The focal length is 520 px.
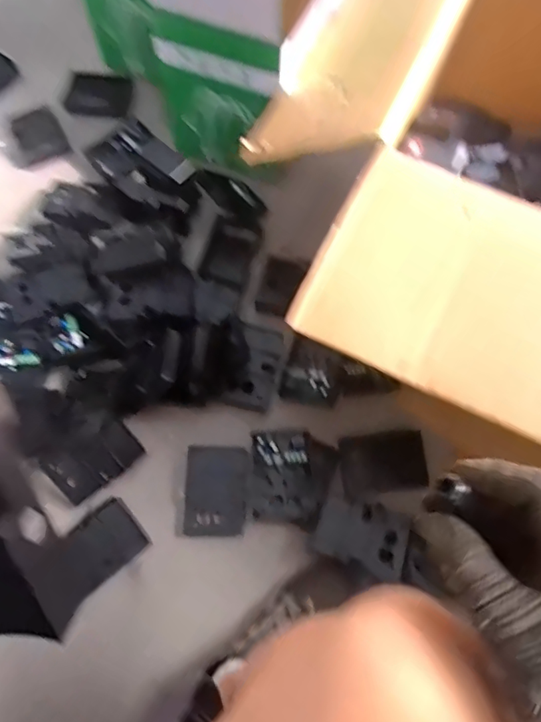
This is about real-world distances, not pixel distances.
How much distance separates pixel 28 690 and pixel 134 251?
0.61 meters

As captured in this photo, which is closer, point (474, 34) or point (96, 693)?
point (96, 693)

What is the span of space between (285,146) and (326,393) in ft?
1.13

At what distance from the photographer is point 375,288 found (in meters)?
0.52

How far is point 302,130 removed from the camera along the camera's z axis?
2.205 feet

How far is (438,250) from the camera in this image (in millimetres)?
530

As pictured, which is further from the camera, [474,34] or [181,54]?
[474,34]

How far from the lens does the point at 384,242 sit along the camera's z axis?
52.9 centimetres

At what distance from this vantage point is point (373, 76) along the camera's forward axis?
0.73m

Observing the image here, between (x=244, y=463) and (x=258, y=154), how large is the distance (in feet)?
1.41

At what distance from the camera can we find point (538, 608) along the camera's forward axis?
0.795 feet

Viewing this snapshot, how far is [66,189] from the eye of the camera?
36.51 inches

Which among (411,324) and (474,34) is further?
(474,34)

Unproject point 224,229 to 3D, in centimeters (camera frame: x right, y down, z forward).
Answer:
(-8.2, -23.6, 93.1)

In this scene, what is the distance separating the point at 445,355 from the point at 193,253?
0.51 metres

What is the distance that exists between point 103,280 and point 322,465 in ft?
1.44

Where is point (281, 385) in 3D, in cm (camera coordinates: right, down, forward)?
(1.7, 3.8, 81.7)

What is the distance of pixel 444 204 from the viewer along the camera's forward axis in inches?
21.15

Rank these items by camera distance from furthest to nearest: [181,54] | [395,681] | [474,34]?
[474,34], [181,54], [395,681]

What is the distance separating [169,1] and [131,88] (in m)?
0.26

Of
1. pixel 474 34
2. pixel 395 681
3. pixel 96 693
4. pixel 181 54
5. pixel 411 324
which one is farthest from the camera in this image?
pixel 474 34

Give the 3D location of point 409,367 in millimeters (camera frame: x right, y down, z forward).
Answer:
(132, 7, 493)

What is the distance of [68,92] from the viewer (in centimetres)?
96.3
